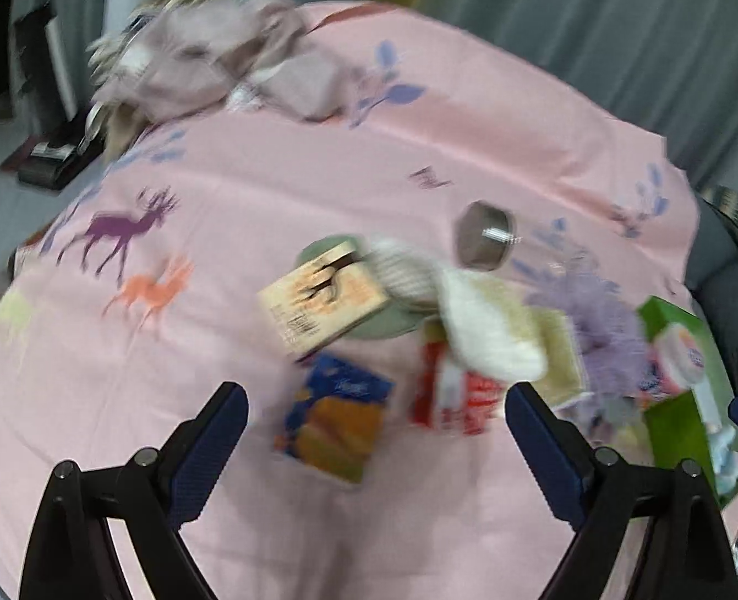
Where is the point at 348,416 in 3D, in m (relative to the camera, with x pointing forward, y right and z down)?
(0.183, -0.012, 0.066)

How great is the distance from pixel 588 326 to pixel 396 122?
1.413ft

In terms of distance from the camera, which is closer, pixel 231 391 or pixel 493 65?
pixel 231 391

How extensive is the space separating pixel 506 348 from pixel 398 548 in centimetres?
13.7

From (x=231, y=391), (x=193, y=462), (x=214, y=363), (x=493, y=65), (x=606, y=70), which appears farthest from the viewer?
(x=606, y=70)

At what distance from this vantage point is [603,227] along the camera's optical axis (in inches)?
20.87

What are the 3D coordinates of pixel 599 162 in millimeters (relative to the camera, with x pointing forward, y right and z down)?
(502, 443, -264)

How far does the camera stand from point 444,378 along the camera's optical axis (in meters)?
0.21

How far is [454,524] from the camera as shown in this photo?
176 mm

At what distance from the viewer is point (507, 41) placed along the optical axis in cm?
69.4

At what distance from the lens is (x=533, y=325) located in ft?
0.70

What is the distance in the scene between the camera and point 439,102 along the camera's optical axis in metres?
0.47

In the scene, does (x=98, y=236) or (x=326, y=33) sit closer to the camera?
(x=98, y=236)

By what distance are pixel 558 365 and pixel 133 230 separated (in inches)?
13.77

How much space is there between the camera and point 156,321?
200 mm

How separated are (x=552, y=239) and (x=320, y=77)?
39.4cm

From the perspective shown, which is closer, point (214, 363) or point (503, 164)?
point (214, 363)

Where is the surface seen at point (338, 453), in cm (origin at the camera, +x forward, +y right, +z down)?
(16.9, -1.7, 8.2)

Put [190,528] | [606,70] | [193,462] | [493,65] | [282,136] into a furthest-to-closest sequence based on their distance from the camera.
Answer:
1. [606,70]
2. [493,65]
3. [282,136]
4. [190,528]
5. [193,462]

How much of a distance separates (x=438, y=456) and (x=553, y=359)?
0.11 metres

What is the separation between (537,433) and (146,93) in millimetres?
484

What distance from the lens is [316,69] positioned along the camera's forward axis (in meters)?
0.38

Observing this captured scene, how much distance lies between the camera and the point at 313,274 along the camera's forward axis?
0.22 meters
